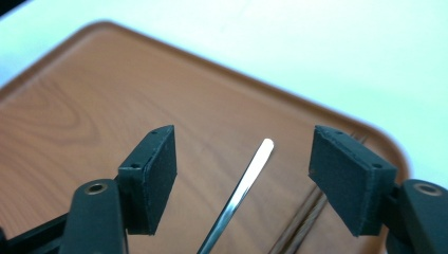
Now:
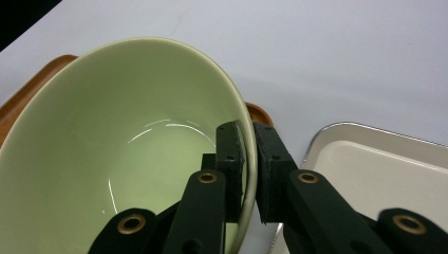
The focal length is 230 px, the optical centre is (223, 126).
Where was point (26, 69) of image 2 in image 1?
[52, 30]
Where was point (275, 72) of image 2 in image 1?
[386, 84]
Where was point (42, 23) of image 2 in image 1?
out of view
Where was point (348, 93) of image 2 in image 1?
out of view
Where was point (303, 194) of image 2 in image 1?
on the gripper
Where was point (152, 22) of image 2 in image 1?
out of view
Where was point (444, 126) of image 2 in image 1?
out of view
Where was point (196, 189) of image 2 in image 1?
on the gripper
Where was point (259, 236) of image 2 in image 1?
out of view
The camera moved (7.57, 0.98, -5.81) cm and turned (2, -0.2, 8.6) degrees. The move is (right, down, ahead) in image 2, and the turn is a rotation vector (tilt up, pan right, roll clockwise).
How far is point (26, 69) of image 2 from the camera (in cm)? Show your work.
Match in image 1: (52, 30)
Lens distortion: small
Corrected for the turn = (52, 30) rotated by (-2, 0.2, -8.6) degrees = (44, 66)
Shift in x = 44 - 26 = 18 px
Pixels from centre = 44 - 223 = -179 px
Depth = (focal length * move right - pixels from centre * move ahead) / shift = (230 * 7.57 - (-179) * (-5.81)) / 18 = (1741.1 - 1039.99) / 18 = 701.11 / 18 = 39.0 cm
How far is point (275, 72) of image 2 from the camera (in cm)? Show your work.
Match in image 1: (386, 84)
Lens distortion: small
Corrected for the turn = (386, 84) rotated by (-2, 0.2, -8.6) degrees = (378, 68)
Shift in x = 378 - 275 = 103 px
Pixels from centre = 378 - 223 = 155 px
Depth = (focal length * move right - pixels from centre * move ahead) / shift = (230 * 7.57 - 155 * (-5.81)) / 103 = (1741.1 - (-900.55)) / 103 = 2641.65 / 103 = 25.6 cm
